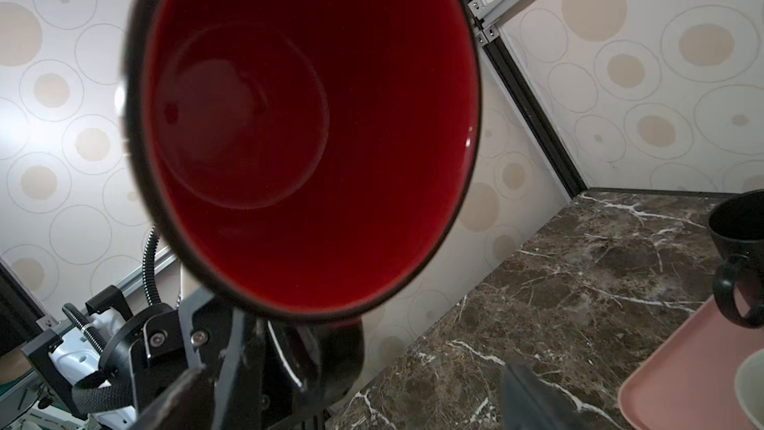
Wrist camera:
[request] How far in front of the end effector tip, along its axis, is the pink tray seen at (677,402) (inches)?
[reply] 5.9 in
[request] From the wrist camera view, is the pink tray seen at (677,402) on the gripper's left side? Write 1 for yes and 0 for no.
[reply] 0
